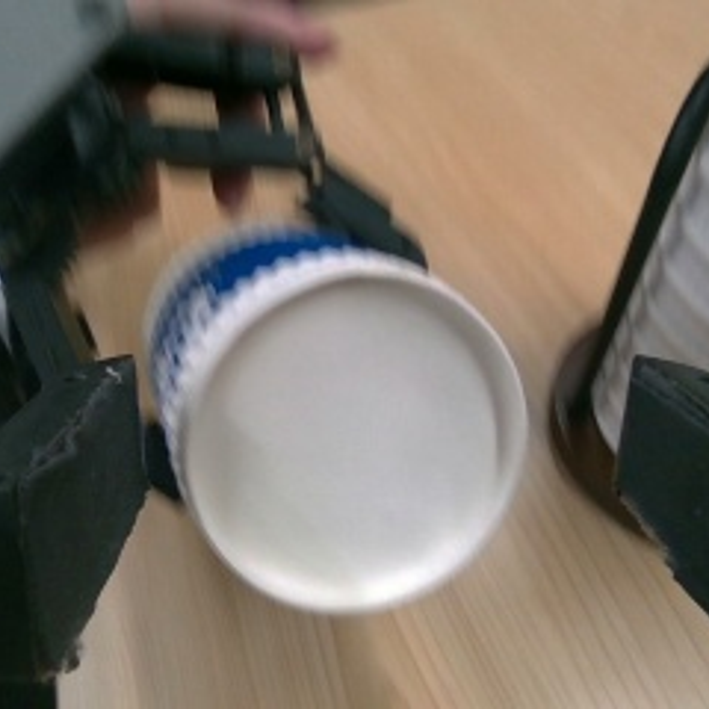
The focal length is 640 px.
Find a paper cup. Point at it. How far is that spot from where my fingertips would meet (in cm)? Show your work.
Where the fingertips would meet: pixel (374, 391), depth ≈ 11.2 cm
Paper cup: pixel (341, 394), depth ≈ 12.4 cm
Ahead = object depth − fingertip depth = 12.4 − 11.2 = 1.2 cm
Right of the fingertips ≈ -0.5 cm
Down from the fingertips ≈ 0.1 cm
Distance = √(ahead² + right² + down²) = √(1.2² + (-0.5)² + 0.1²) = 1.3 cm
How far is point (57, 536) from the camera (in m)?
0.067
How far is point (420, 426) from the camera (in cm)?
12.9
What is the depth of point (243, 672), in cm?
20.2
